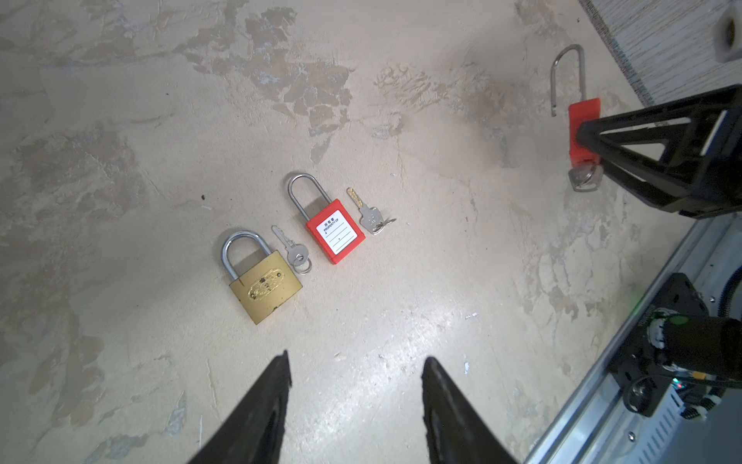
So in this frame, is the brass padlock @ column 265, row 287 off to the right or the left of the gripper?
left
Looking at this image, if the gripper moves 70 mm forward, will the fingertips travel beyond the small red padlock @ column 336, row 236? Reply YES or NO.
NO
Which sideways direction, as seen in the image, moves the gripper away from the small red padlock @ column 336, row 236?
right
